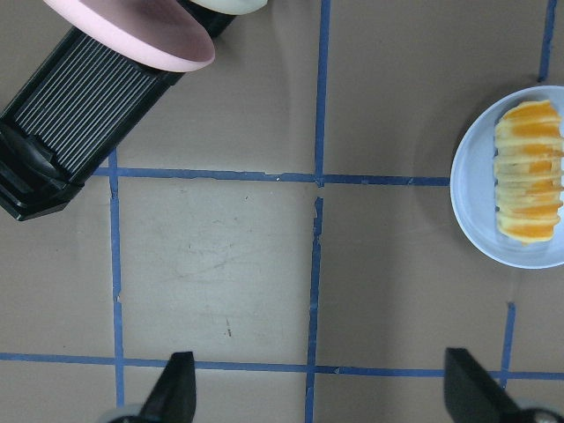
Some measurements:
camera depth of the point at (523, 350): 0.504 m
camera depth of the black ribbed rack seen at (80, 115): 0.444 m
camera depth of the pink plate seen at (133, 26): 0.311 m
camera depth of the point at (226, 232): 0.487 m
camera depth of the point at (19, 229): 0.493 m
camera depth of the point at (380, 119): 0.463 m
